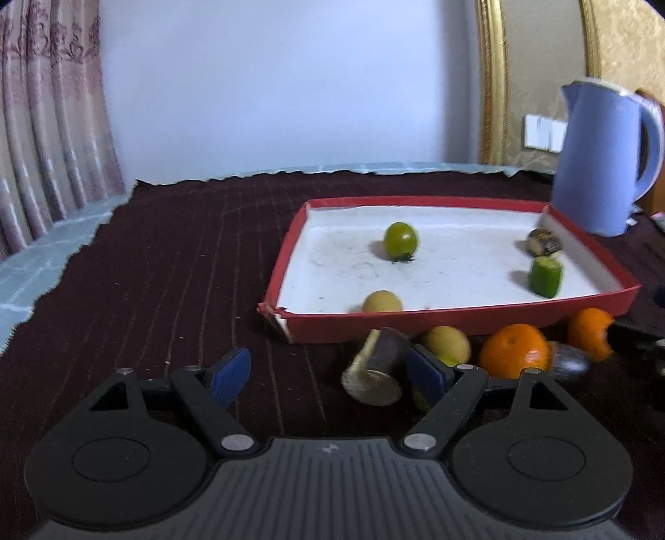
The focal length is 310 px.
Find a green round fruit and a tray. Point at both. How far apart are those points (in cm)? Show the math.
Green round fruit: pixel (400, 239), depth ≈ 27.8 cm
Tray: pixel (465, 278), depth ≈ 26.1 cm
Offset across the image ≈ 6.7 cm
Depth offset = 27.8 - 26.1 = 1.7 cm
Total distance = sqrt(offset across the image^2 + depth offset^2) = sqrt(6.7^2 + 1.7^2) = 6.9 cm
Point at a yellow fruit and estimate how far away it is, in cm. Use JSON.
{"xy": [449, 344], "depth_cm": 17.3}
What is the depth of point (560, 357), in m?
0.140
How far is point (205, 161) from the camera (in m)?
0.909
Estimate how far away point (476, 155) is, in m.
0.732
